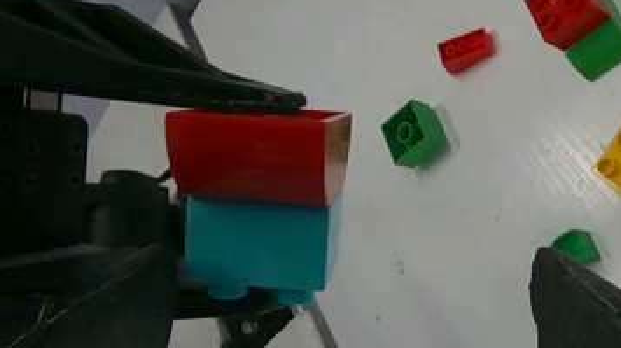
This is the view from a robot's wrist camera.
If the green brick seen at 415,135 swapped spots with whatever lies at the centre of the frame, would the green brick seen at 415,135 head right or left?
left

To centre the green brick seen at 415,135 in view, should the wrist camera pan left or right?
right

